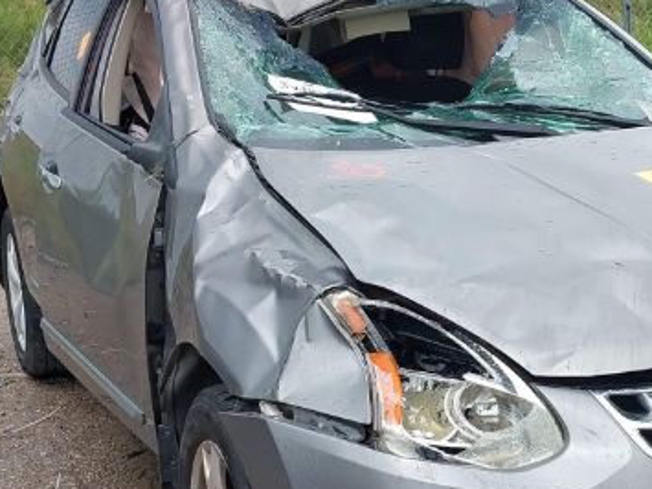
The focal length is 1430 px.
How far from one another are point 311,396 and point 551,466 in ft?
1.63

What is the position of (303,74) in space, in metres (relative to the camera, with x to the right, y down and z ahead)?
(-0.06, -0.47, 4.00)

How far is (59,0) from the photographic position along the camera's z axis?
5.52m

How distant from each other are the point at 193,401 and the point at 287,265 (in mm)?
442

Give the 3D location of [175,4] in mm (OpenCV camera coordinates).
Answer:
(-420, -675, 4143)

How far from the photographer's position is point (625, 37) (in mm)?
4528

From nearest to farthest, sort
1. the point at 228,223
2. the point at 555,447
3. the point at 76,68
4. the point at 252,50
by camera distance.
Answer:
the point at 555,447 → the point at 228,223 → the point at 252,50 → the point at 76,68

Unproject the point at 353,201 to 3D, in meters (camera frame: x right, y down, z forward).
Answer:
(0.06, -0.09, 3.18)

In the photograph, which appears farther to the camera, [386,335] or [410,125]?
[410,125]

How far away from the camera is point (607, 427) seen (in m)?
2.49

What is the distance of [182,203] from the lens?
3475mm

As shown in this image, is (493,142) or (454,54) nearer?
(493,142)

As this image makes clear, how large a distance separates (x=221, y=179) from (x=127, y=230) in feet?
1.72

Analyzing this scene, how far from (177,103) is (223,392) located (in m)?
1.02

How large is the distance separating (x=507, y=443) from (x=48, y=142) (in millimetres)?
2678

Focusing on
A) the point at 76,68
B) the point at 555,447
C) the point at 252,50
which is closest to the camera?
the point at 555,447

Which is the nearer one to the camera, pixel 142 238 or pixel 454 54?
pixel 142 238

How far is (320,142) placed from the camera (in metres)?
3.62

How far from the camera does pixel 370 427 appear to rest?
2612 millimetres

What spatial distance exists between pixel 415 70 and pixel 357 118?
771 millimetres

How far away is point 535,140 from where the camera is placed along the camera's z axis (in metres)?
3.66

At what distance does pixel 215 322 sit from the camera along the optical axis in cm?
307

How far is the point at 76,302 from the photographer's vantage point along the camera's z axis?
4499mm
